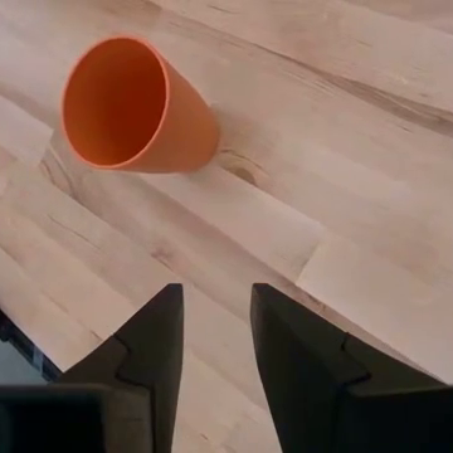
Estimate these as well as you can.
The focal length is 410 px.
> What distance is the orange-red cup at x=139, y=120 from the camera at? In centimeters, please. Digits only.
31.4
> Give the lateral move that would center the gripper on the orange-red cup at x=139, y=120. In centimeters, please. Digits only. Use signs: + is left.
4.4
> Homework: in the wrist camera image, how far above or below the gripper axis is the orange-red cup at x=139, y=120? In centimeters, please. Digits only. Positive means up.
2.4
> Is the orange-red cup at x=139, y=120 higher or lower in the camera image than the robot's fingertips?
higher
